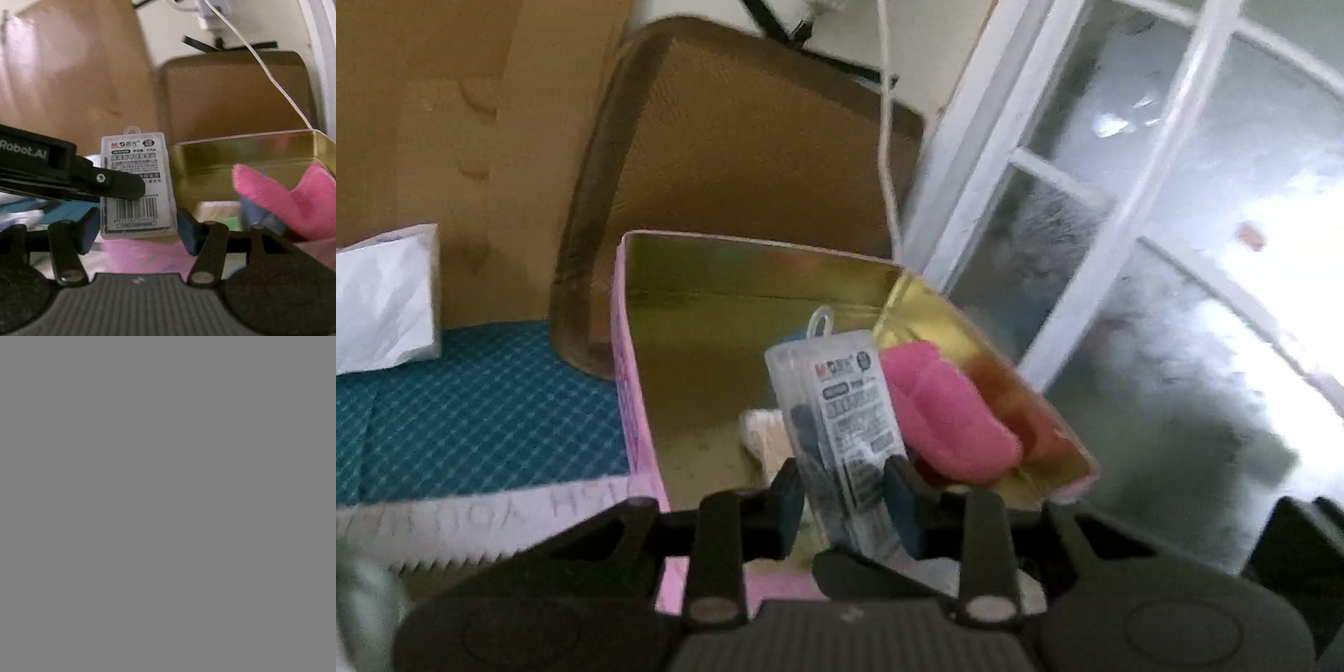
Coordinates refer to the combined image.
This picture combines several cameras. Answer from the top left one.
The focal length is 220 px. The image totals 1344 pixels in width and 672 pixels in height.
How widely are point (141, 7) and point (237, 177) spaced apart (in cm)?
41.3

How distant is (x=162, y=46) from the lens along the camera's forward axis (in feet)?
1.398

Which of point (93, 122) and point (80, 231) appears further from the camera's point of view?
point (93, 122)

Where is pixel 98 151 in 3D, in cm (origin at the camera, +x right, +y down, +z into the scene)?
(-17.3, -4.1, 52.8)

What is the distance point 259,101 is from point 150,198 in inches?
14.27

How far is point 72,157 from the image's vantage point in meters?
0.086

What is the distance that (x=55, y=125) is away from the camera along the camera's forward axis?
51.5cm

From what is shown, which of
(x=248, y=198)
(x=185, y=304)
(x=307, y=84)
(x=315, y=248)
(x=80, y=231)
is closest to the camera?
(x=185, y=304)

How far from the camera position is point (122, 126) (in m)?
0.497

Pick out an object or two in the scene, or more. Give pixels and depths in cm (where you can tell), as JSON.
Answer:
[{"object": "box", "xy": [231, 160]}, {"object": "pink cloth", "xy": [319, 198], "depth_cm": 22.8}]

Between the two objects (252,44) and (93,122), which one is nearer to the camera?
(252,44)

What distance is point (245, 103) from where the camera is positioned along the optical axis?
0.417m

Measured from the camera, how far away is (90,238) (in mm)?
100

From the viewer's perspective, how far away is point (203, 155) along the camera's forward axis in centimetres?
43.8

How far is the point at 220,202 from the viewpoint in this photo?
0.286 m

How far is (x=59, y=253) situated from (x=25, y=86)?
599 mm

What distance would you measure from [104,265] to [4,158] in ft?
0.711

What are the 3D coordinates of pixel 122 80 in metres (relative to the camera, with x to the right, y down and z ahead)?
(-0.097, -0.195, 0.455)
